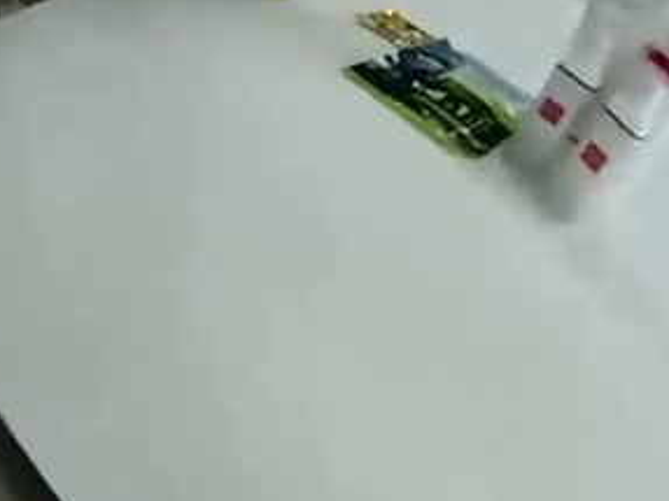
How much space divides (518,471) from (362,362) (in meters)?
0.086

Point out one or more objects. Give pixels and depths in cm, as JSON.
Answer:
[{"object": "flat packets", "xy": [430, 78], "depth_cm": 36.7}, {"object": "white bottles", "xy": [595, 61], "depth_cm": 25.5}]

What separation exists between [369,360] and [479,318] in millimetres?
66

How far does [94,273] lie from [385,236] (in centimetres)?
14.0

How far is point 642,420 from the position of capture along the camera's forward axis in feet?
0.757

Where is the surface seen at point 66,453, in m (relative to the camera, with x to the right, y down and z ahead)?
(-0.094, 0.069, 0.144)

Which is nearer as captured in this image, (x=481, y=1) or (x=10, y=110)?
(x=10, y=110)

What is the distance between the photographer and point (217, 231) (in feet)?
0.729

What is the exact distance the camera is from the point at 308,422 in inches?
7.02

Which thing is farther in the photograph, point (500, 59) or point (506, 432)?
point (500, 59)

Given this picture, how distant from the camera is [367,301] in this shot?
0.221 m

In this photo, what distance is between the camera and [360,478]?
170 mm

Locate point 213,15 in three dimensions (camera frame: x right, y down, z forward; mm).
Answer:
(-88, -194, 358)

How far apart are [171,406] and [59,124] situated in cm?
18.0

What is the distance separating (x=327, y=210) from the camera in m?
0.249

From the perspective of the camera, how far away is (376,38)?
39.5 centimetres

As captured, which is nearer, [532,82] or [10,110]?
[10,110]

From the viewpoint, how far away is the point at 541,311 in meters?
0.252
